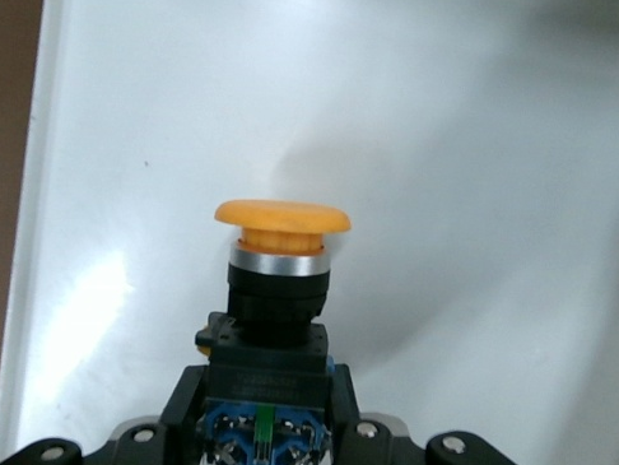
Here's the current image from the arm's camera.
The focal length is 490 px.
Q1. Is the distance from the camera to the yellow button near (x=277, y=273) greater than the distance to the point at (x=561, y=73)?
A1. no

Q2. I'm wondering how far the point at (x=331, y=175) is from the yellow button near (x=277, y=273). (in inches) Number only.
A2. 2.2

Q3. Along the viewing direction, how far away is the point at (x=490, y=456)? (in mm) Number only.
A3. 107

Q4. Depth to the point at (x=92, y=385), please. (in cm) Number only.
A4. 19.9

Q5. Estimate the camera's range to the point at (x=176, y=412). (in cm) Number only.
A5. 13.1

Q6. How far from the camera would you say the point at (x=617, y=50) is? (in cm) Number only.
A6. 17.1

